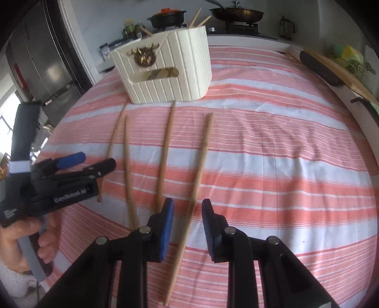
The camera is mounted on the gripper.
Question: How far away from the viewer does the cream utensil holder at pixel 163,68 sit?
Answer: 0.192 m

Question: Estimate how far from the lens the surface at 253,111 is.
Answer: 0.196 m

Question: Camera distance of the surface at 78,139?
Answer: 0.249 m

Question: Which would the camera see as farther away: the surface at 187,181 or the surface at 211,125?
Answer: the surface at 211,125

Question: What depth would a depth sensor at the camera report for the surface at 232,137?
Answer: 0.177 m

Question: Tell me the distance from the viewpoint to the surface at 189,67.
Answer: 0.184 m

Question: How far away does the surface at 74,206 sit from the point where this was shot?
Answer: 0.160 m

